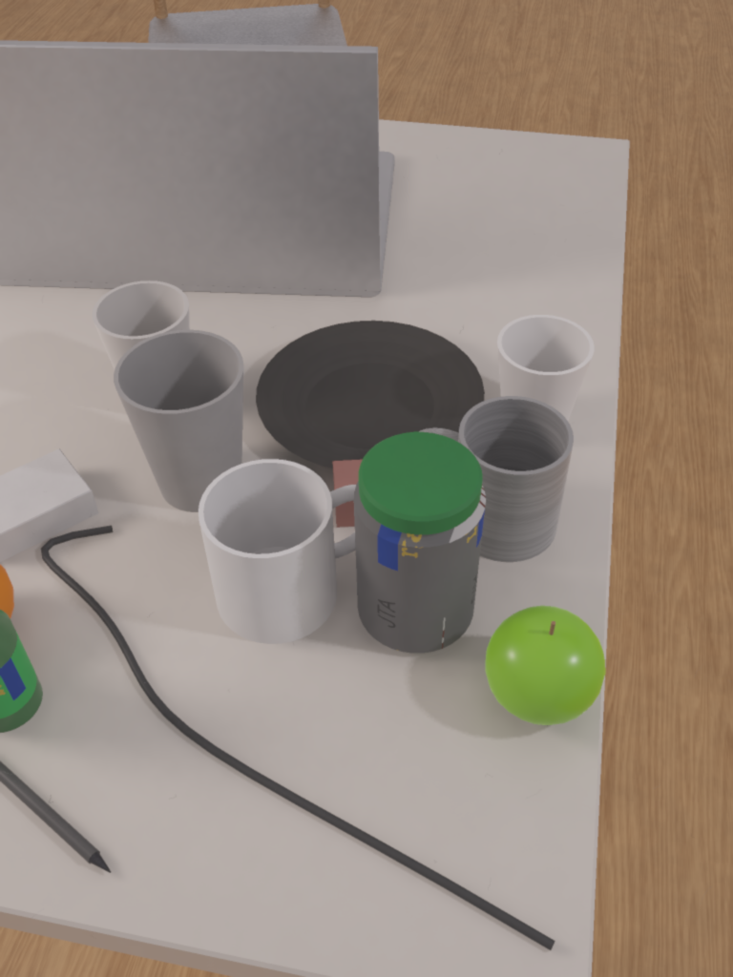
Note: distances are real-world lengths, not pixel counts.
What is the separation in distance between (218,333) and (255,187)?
12.6cm

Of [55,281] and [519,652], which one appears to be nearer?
[519,652]

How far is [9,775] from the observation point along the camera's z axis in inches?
22.02

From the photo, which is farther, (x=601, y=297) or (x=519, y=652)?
(x=601, y=297)

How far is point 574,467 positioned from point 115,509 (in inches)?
13.11

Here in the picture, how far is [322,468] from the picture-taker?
2.398ft

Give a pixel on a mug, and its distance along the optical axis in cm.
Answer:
[512, 493], 61.9 cm

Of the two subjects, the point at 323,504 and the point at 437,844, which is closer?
the point at 437,844

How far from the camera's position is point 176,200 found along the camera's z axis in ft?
2.645

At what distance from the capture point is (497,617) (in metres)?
0.637

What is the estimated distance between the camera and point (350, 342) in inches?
31.98

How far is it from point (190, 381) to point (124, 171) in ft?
0.685

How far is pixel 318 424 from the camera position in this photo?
758mm

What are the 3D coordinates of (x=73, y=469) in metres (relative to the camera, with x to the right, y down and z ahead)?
(-0.206, -0.013, 0.699)

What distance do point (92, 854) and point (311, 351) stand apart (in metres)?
0.423

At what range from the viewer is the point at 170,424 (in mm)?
625

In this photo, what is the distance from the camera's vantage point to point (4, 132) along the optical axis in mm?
767

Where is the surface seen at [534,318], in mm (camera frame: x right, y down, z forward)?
(122, -124, 726)
